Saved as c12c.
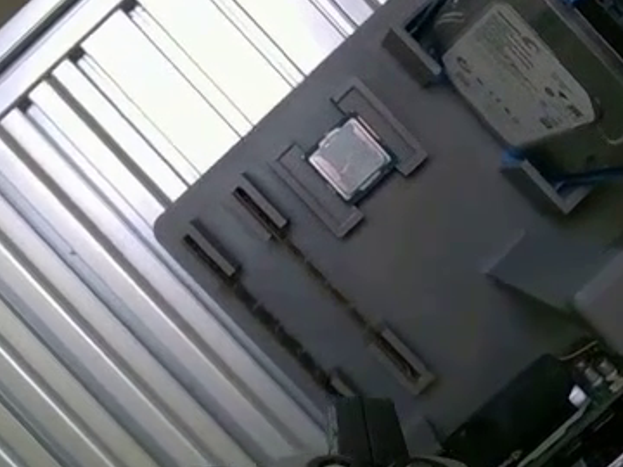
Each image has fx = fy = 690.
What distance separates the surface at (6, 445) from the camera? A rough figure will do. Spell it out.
three hundred eighty millimetres
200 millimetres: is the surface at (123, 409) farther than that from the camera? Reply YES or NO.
YES
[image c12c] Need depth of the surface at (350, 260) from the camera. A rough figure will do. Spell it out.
three hundred sixty-eight millimetres
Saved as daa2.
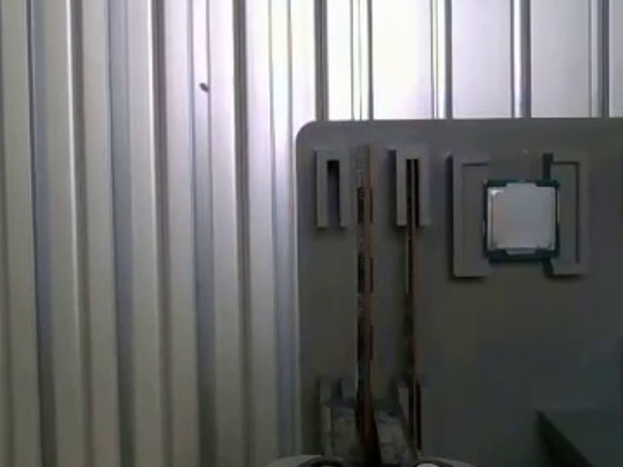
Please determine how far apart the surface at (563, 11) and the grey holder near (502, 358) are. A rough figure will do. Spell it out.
one hundred seventy-two millimetres
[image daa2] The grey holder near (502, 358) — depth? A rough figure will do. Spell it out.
three hundred thirty-three millimetres
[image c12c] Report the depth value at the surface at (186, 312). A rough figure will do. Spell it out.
three hundred seventy-seven millimetres
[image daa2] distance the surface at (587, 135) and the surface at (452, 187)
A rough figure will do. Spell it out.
seventy-one millimetres
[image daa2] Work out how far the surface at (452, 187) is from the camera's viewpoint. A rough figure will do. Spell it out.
three hundred nineteen millimetres
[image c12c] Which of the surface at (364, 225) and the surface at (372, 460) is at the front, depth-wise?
the surface at (372, 460)
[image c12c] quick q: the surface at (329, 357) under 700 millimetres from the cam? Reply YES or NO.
YES
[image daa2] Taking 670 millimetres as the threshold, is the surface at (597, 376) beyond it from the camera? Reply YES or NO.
NO
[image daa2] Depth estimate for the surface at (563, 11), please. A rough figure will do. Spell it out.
three hundred twenty-eight millimetres
